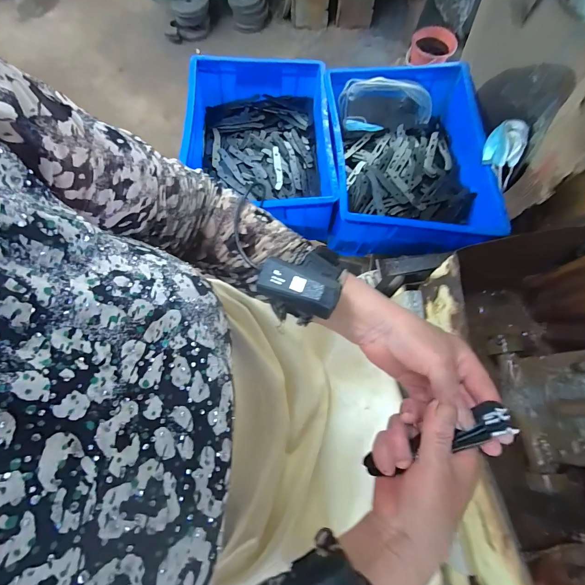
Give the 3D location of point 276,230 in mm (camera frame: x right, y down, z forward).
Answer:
(-16, -60, 294)

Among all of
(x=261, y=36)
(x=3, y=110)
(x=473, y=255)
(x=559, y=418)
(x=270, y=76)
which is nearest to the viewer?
(x=3, y=110)

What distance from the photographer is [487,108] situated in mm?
606

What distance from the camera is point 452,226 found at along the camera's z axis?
21.48 inches

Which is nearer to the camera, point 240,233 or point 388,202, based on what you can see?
point 240,233

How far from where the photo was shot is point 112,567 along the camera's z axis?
0.433ft

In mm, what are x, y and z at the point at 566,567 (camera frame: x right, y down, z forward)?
(367, 369, 423)

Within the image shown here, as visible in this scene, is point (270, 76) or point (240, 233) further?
point (270, 76)

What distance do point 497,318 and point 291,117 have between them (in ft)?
2.092

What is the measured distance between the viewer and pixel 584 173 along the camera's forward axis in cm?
49.6

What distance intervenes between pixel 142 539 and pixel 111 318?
10.6cm

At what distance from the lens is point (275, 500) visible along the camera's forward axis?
1.402 ft

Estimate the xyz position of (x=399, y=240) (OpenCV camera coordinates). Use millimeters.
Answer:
(209, -102, 606)

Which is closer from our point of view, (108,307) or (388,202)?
(108,307)

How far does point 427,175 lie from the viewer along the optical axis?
66.6 centimetres

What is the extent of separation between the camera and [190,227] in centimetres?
27.4

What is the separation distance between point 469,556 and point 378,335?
0.379 metres

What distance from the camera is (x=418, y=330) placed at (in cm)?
27.1

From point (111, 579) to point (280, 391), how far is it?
0.896 ft

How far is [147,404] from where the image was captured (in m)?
0.158

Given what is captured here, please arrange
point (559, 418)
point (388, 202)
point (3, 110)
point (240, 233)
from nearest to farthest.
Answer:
point (3, 110), point (240, 233), point (559, 418), point (388, 202)

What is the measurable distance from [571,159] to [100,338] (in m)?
0.589

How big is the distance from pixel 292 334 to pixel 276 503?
0.234 m
